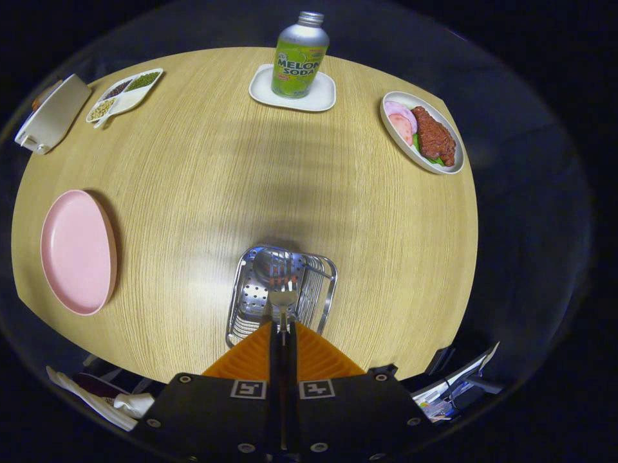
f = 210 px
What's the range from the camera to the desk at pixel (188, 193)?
Its depth is about 0.226 m.

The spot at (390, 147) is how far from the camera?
I'd estimate 0.292 m.

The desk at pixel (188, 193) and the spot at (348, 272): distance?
It comes to 0.229 m.

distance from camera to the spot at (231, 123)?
Around 0.244 m.

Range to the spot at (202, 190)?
It's roughly 0.230 m from the lens.

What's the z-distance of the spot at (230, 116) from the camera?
I'd estimate 0.245 m.

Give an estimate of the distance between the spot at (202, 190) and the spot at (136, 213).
Straight line: 0.101 m.

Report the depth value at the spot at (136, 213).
I'd estimate 0.206 m.

